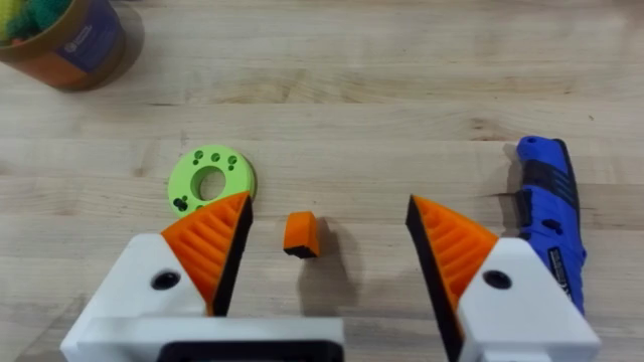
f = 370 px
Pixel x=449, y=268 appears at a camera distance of 13.1 cm.
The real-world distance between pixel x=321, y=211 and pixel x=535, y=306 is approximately 13.7 cm.
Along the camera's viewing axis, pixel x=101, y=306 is 10.6 cm out.
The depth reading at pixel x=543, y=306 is 10.8 cm.
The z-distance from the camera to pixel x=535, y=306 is 10.8 cm.
